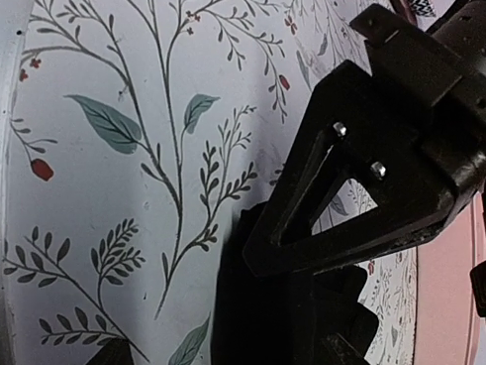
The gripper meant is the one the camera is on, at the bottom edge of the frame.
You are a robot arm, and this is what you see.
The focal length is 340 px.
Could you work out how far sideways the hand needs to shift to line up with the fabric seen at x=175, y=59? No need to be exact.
2 cm left
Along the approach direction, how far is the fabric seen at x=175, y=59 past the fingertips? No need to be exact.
Roughly 10 cm
